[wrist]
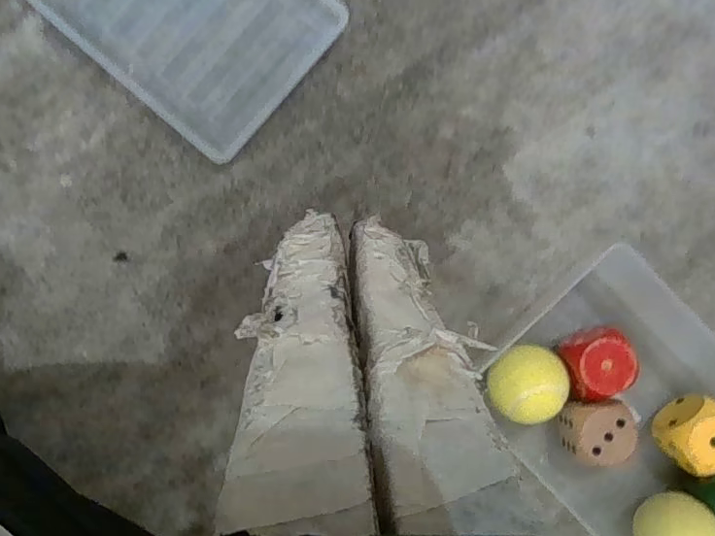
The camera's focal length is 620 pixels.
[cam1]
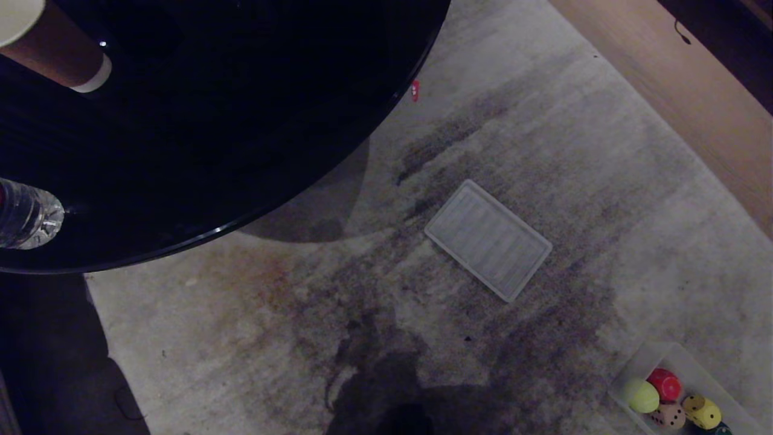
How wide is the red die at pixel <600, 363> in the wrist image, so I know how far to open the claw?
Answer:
0.055 meters
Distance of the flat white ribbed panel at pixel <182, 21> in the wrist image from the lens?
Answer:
0.577 meters
